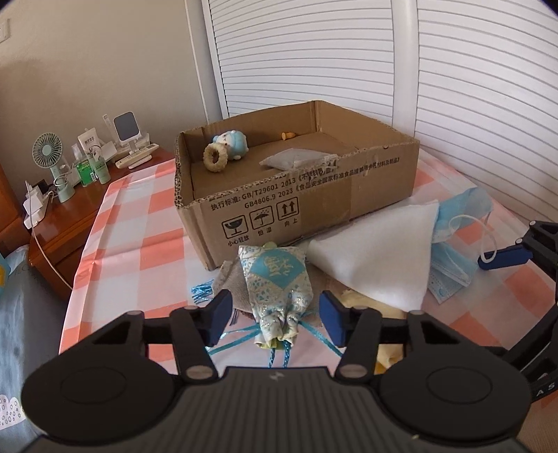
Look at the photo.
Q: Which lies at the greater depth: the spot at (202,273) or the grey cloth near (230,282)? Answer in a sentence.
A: Depth comparison of the spot at (202,273) and the grey cloth near (230,282): the farther is the spot at (202,273).
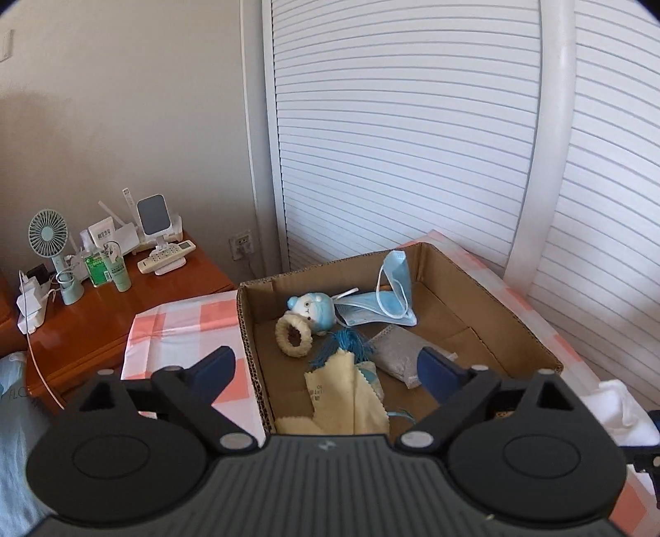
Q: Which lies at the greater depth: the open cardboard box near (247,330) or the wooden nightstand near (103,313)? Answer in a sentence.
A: Depth comparison of the open cardboard box near (247,330) and the wooden nightstand near (103,313): the farther is the wooden nightstand.
